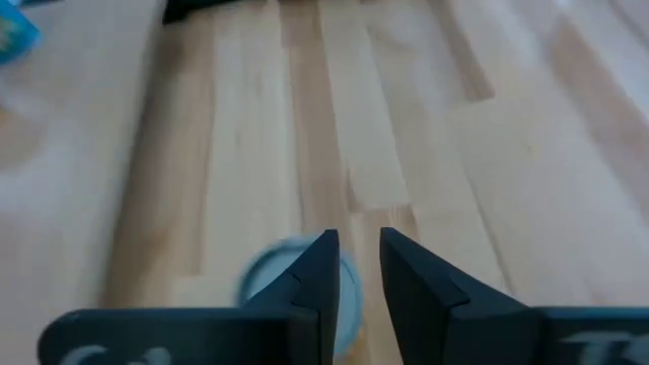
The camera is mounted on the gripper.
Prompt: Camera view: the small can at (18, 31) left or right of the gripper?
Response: left

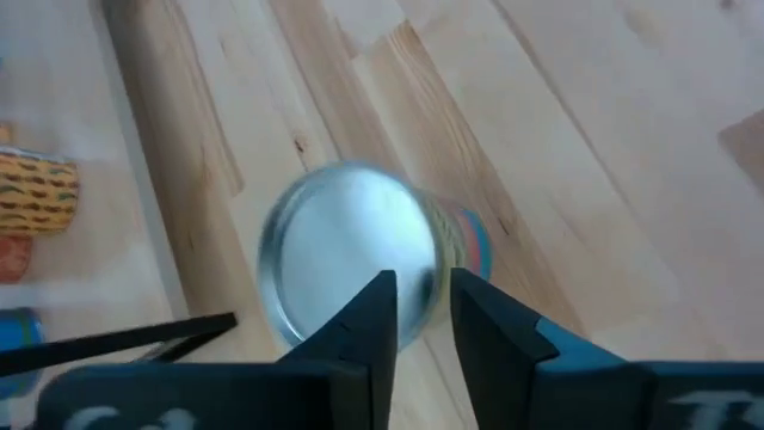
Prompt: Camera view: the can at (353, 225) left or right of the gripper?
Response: left

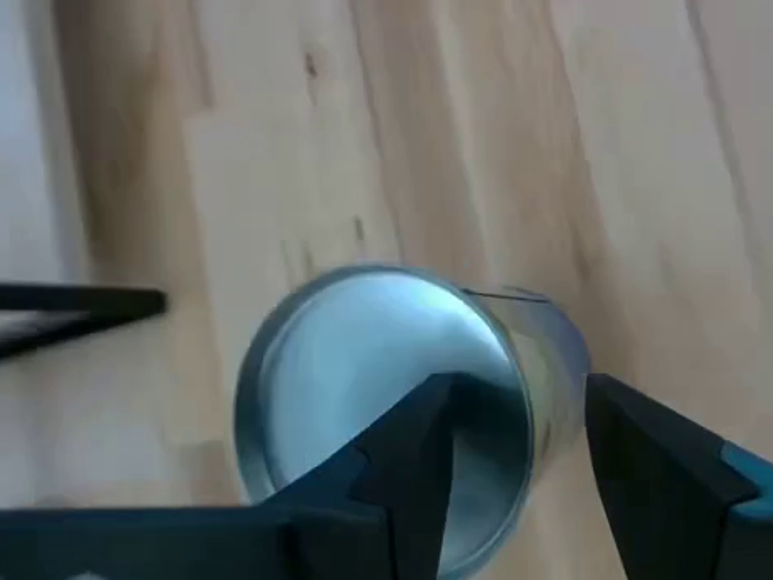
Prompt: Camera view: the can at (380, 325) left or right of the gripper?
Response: left

